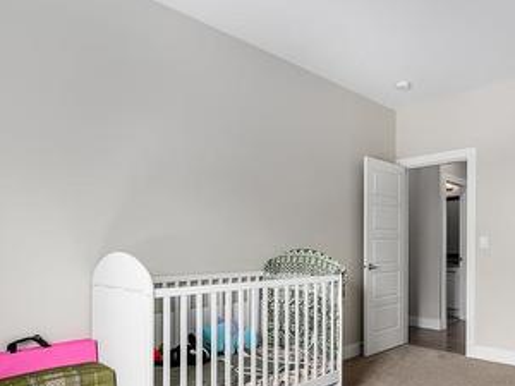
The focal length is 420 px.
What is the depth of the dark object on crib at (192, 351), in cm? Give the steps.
Edges: (169, 354), (209, 354)
Physical size ≈ 22.6 cm
Size in the image = 209 - 169 = 40 px
Distance = focal length × physical size / size in the image = 420 × 22.6 / 40 = 237.3 cm
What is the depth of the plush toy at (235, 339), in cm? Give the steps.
Edges: (202, 337), (259, 337)
Physical size ≈ 34.0 cm
Size in the image = 259 - 202 = 57 px
Distance = focal length × physical size / size in the image = 420 × 34.0 / 57 = 250.5 cm
